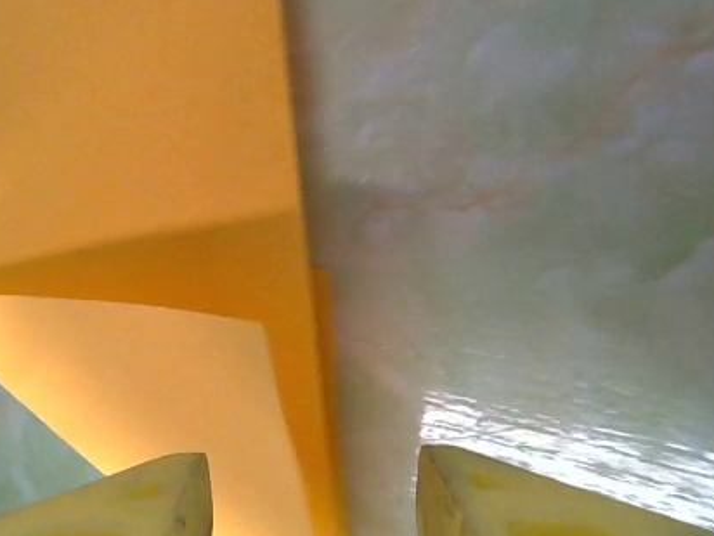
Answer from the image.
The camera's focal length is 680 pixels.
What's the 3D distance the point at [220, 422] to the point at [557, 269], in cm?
8.0 cm

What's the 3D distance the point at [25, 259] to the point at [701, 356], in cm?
13.6 cm

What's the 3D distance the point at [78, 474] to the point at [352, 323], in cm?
13.9 cm

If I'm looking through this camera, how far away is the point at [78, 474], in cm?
23.3 cm

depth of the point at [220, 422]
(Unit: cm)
15.3 cm

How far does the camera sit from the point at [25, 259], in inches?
5.8 in

